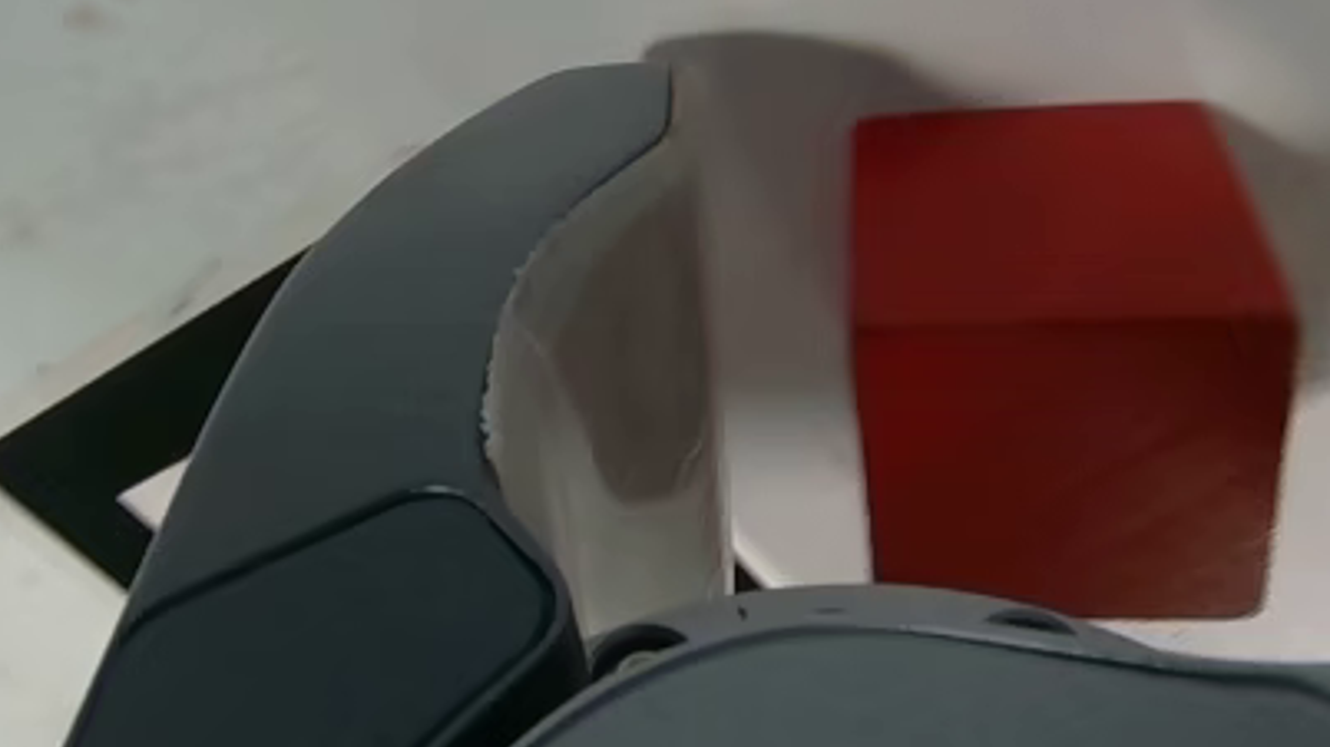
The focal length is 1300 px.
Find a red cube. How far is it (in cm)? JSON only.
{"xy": [1070, 289], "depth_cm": 11.8}
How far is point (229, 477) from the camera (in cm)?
7.7
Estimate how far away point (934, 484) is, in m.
0.124
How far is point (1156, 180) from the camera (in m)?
0.132
